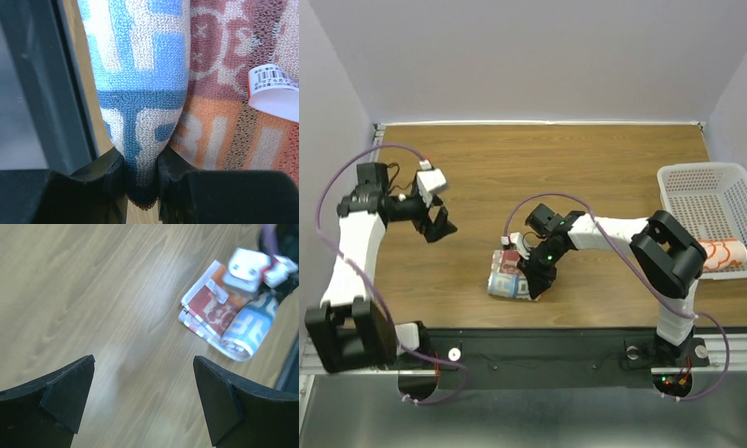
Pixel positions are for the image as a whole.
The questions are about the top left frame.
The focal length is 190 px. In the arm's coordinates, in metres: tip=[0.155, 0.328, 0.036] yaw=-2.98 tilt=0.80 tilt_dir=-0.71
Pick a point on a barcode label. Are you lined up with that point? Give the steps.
Barcode label: pixel (273, 86)
Where the gripper would land if lowered straight down: (152, 132)
Error right in the picture: about 0.081 m
Error up in the picture: about 0.049 m
Picture right, in the arm's axes = (cos(yaw), sin(yaw)) = (cos(-2.98), sin(-2.98)) = (-0.987, -0.161)
Picture up, in the arm's axes = (-sin(yaw), cos(yaw)) = (0.161, -0.987)
Move = error right * picture right + error up * picture up = 0.081 * (-0.987, -0.161) + 0.049 * (0.161, -0.987) = (-0.072, -0.061) m
New position = tip + move = (0.155, 0.328) + (-0.072, -0.061) = (0.083, 0.267) m
Distance to move = sqrt((-0.072)^2 + (-0.061)^2) = 0.094 m
Lined up (within 0.02 m)? 0.094 >= 0.02, so no
